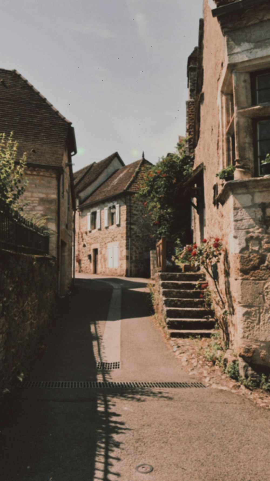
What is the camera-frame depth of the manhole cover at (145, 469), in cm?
309.4
